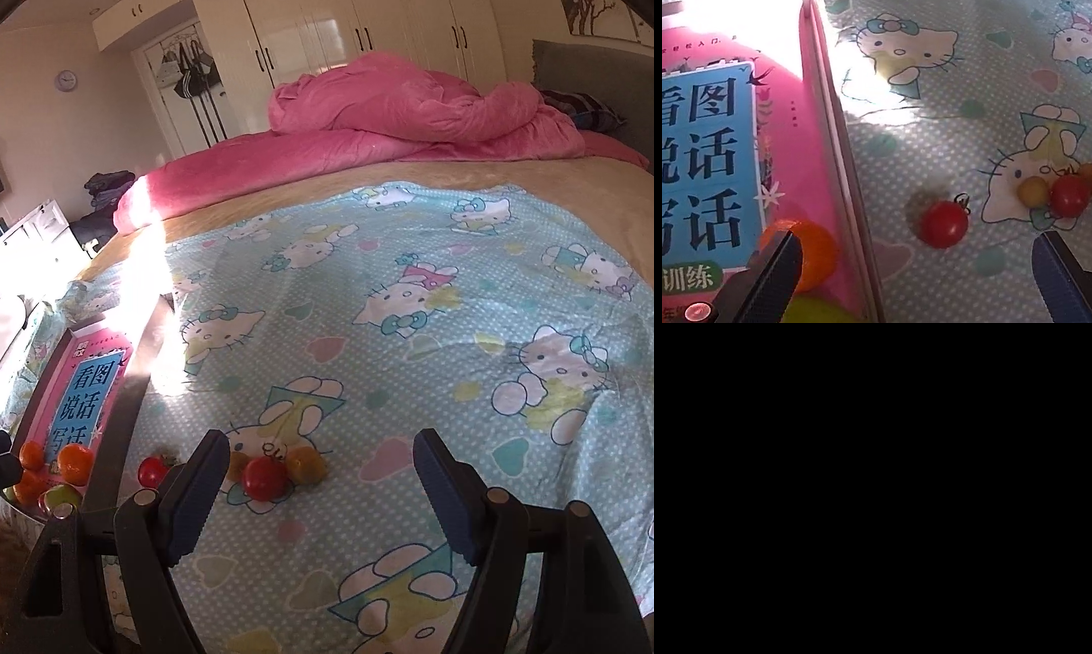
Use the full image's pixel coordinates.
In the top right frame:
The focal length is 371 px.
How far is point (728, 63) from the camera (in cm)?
27.1
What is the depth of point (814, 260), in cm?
17.6
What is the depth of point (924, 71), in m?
0.31
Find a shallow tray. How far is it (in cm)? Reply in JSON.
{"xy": [835, 114], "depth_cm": 23.6}
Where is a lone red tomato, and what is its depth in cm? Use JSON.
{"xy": [944, 223], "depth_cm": 22.3}
